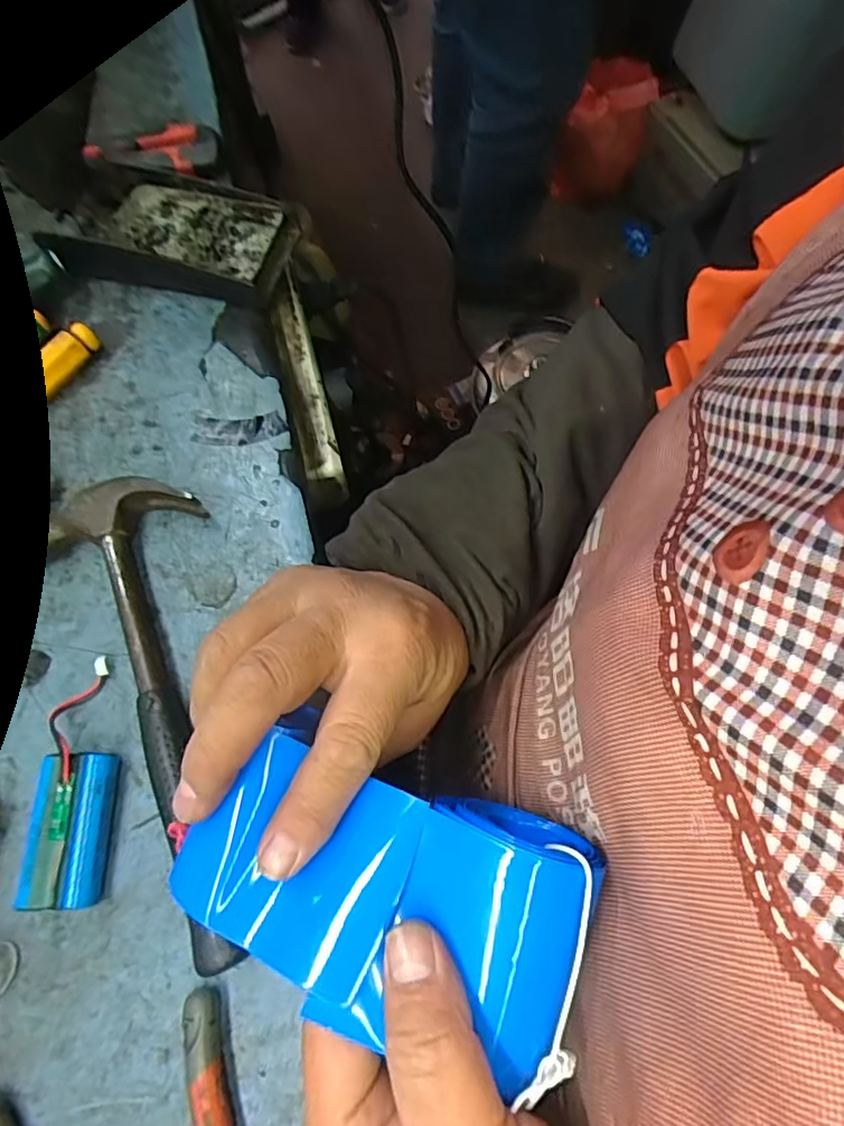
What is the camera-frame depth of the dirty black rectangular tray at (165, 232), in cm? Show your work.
Edge pixels: (33, 236), (279, 279)
Actual span parallel to the image plane ≈ 16.7 cm
Span in the image = √((279 - 33)² + (279 - 236)²) = 250 px
Focal length ≈ 630 px
Distance from the camera = focal length × actual span / span in the image = 630 × 16.7 / 250 = 42.1 cm
